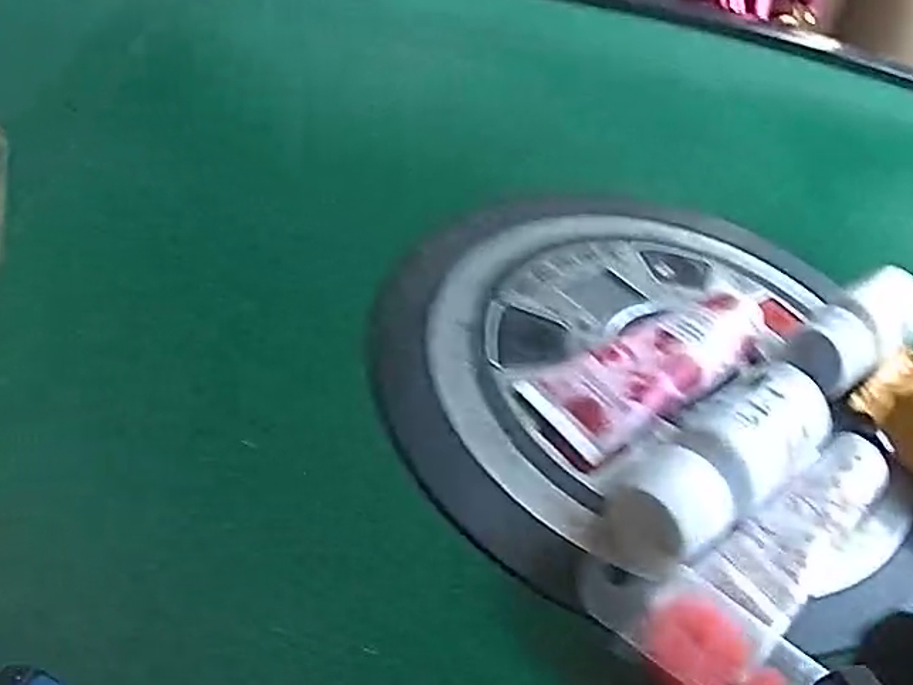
Edge to edge, how wide is the white bottle located at (767, 421) in m?

~0.034 m

